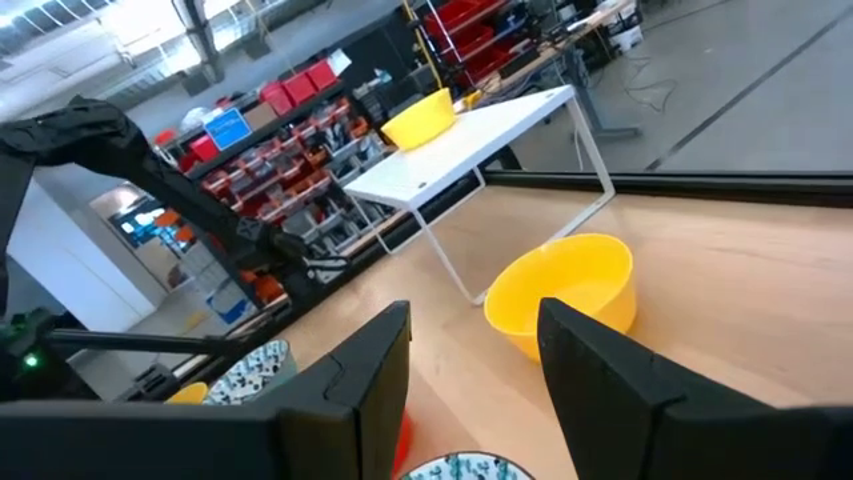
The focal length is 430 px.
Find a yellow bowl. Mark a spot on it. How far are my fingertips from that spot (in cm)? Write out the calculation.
Where the fingertips would meet: pixel (470, 316), depth: about 10.9 cm
Yellow bowl: pixel (428, 118), depth: about 62.2 cm
Ahead = object depth - fingertip depth = 62.2 - 10.9 = 51.3 cm
Right of the fingertips: about -1.1 cm
Down from the fingertips: about -19.9 cm
Total distance = sqrt(ahead^2 + right^2 + down^2) = sqrt(51.3^2 + (-1.1)^2 + (-19.9)^2) = 55.0 cm
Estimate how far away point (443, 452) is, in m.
0.306
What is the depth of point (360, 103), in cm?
249.3
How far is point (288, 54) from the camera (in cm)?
408.8
